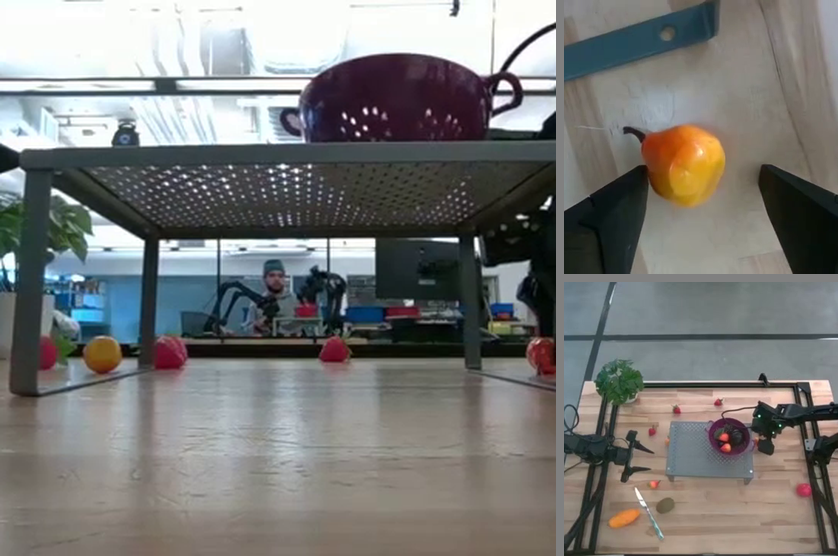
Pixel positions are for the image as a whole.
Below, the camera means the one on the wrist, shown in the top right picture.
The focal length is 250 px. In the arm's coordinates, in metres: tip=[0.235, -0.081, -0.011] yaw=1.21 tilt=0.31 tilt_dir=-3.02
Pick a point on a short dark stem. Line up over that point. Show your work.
Short dark stem: at (635, 132)
Where the gripper would land: (712, 178)
Error right in the image ≈ -0.035 m
Error up in the image ≈ 0.019 m
Image right, in the arm's axes = (cos(yaw), sin(yaw)) = (cos(1.21), sin(1.21)) = (0.353, 0.936)
Image up, in the arm's axes = (-sin(yaw), cos(yaw)) = (-0.936, 0.353)
Move = error right · image right + error up · image up = -0.035 · (0.353, 0.936) + 0.019 · (-0.936, 0.353) = (-0.030, -0.026) m
Goal = tip + move = (0.235, -0.081) + (-0.030, -0.026) = (0.205, -0.107) m
Distance to move = √((-0.030)² + (-0.026)²) = 0.040 m
Lined up to begin with (within 0.02 m)? 0.040 ≥ 0.02, so no
